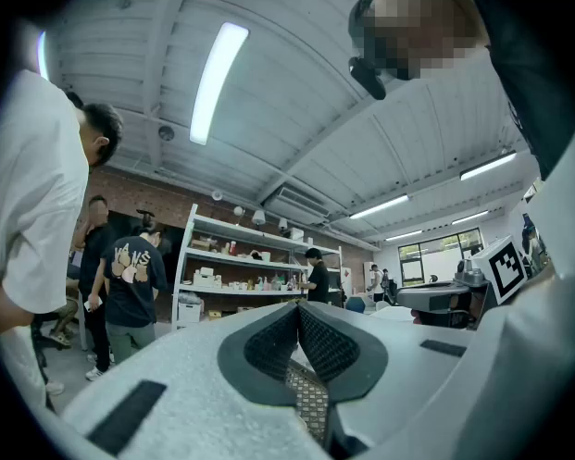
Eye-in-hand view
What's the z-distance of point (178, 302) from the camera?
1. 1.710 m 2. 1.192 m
2
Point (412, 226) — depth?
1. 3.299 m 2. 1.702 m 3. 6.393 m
1
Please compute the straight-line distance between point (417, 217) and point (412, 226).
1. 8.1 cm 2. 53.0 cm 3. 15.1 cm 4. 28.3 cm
4
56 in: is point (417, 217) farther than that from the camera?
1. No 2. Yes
2
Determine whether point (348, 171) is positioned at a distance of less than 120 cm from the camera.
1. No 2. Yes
1
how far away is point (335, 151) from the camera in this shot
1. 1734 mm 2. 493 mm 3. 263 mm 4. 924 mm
1
